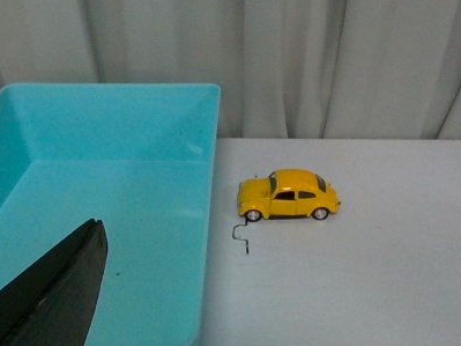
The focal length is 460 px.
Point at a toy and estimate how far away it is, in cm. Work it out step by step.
Position in the image: (294, 193)
Edge pixels: (237, 196), (335, 193)
Apparent span = sqrt((335 - 237)**2 + (196 - 193)**2) = 98 px
True span ~ 10.1 cm
Depth = focal length * true span / apparent span = 460 * 10.1 / 98 = 47.4 cm
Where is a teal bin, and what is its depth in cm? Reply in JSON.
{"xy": [54, 156], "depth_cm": 55.7}
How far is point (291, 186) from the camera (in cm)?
46.4
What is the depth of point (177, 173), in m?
0.538
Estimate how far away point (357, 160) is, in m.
0.573
